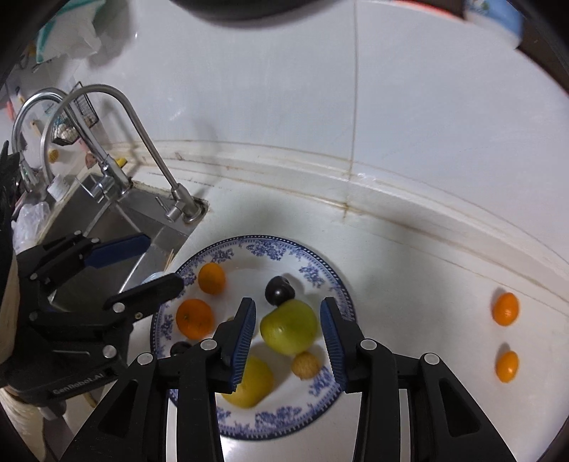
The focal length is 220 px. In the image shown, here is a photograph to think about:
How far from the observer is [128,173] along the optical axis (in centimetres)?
43.1

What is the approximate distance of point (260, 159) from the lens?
28.4cm

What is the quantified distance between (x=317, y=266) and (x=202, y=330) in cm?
13.3

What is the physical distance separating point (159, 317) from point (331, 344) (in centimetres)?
20.7

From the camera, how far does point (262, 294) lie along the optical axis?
0.731 ft

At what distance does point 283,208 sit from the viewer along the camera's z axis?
28.8 centimetres

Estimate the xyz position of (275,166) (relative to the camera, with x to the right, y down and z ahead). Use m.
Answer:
(-0.016, -0.102, 0.276)

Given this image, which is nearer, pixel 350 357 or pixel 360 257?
pixel 350 357

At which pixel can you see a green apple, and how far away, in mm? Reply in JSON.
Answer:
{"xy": [288, 331], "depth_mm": 161}

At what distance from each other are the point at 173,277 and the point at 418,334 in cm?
22.3

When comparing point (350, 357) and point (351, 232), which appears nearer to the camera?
point (350, 357)

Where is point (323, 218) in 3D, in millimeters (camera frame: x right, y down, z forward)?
(45, -33, 271)

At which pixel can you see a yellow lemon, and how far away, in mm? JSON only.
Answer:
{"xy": [254, 382], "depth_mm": 143}

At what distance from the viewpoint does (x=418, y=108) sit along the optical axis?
141 mm

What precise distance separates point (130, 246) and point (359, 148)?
0.24m

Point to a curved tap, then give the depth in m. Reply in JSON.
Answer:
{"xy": [157, 156], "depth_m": 0.227}

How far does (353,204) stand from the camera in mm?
267

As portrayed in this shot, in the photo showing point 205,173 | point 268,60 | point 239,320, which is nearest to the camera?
point 239,320

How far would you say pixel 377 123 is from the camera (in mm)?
177

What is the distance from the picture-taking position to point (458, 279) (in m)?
0.20

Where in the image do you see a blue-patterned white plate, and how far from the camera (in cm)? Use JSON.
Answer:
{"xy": [301, 249], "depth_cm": 23.5}
